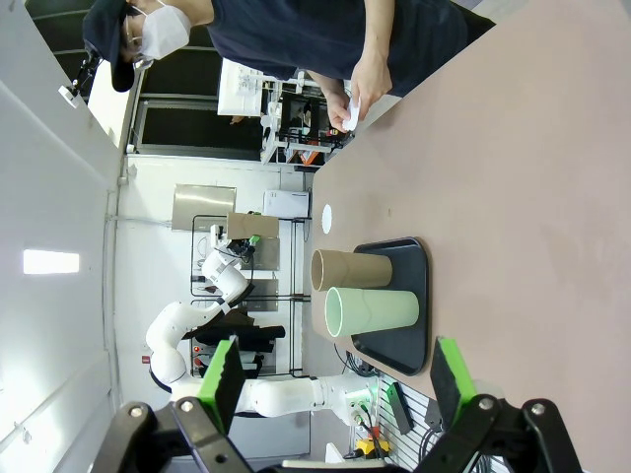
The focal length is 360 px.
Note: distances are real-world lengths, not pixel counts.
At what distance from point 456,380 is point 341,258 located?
59.6cm

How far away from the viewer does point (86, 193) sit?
10.671ft

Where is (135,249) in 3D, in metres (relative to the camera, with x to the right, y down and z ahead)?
(-2.354, 0.019, 4.182)

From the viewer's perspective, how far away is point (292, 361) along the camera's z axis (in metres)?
4.584

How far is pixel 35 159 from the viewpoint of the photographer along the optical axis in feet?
7.081

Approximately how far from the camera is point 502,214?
0.443 m

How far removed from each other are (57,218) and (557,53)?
3590mm

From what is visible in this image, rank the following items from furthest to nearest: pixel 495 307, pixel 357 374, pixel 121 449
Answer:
1. pixel 357 374
2. pixel 495 307
3. pixel 121 449

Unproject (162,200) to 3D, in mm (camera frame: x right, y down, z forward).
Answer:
(-2033, -627, 4319)

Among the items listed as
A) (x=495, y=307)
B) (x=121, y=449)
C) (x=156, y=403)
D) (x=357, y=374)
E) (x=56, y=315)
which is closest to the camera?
(x=121, y=449)

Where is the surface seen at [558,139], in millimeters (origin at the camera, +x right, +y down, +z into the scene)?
(289, -131, 341)

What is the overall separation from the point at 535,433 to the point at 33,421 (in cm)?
327.5

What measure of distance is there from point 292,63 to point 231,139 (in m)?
4.130

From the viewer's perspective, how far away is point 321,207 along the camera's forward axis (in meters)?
1.220

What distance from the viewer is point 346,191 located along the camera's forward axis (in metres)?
1.010

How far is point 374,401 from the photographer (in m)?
1.065

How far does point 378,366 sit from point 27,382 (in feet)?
9.257

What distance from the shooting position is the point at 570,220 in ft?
1.091

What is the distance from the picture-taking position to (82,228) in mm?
3199

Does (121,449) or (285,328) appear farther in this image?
(285,328)

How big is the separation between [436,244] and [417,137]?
0.219 metres

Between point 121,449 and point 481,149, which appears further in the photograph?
point 481,149

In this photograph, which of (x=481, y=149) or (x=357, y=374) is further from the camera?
(x=357, y=374)
